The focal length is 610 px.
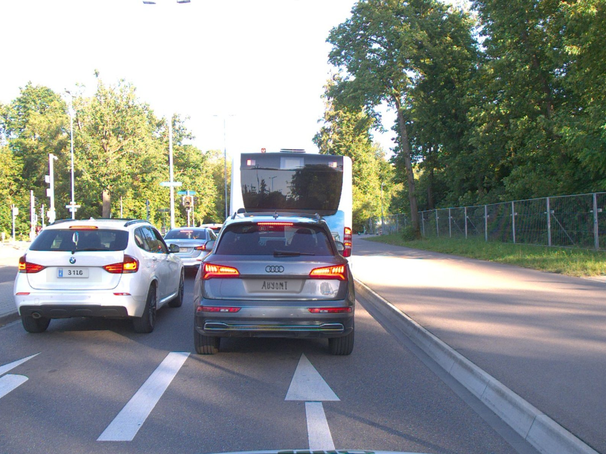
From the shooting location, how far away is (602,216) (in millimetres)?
22664

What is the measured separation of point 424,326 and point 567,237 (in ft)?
62.8

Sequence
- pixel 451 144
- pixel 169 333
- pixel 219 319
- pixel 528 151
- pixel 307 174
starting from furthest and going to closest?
pixel 451 144 > pixel 528 151 > pixel 307 174 > pixel 169 333 > pixel 219 319

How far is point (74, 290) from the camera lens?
7704 millimetres

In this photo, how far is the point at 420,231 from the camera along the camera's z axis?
4659 centimetres

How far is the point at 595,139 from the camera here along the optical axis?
20.7m

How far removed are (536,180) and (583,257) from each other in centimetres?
796

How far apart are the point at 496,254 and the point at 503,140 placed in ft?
49.7

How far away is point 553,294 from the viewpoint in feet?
35.9

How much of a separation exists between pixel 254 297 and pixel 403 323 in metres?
3.51

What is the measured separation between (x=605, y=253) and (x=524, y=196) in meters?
10.3

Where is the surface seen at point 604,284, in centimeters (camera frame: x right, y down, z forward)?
(598, 109, 1224)

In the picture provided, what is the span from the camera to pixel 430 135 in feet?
141

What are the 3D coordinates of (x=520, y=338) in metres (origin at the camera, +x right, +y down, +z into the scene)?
(2.57, 1.25, 7.27)

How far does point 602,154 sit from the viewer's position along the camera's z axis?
19.8 meters

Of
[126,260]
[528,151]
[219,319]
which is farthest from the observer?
[528,151]

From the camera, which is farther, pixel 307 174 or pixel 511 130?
pixel 511 130

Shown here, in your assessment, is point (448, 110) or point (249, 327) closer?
point (249, 327)

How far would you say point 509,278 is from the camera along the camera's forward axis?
14.2 meters

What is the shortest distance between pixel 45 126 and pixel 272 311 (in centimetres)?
7827

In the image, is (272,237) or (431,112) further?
(431,112)

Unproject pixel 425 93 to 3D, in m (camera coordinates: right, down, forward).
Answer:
(9.21, -9.57, 46.04)

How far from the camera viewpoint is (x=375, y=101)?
132 ft
